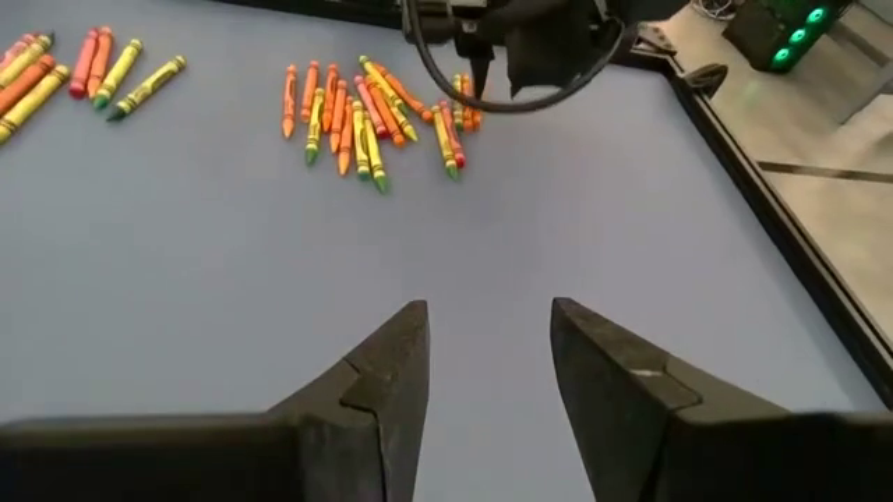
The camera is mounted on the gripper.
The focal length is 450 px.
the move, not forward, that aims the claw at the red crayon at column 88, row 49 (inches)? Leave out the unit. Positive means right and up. (-11.6, 3.1)
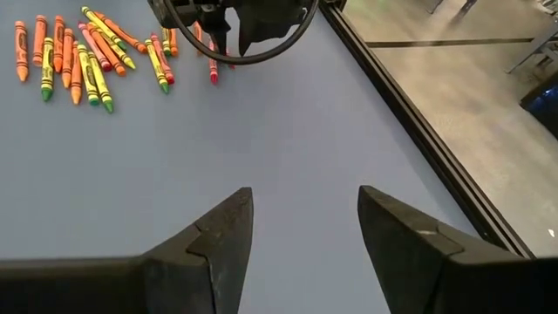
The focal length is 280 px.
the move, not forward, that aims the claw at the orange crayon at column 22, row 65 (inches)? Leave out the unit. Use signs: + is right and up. (-10.6, 1.6)
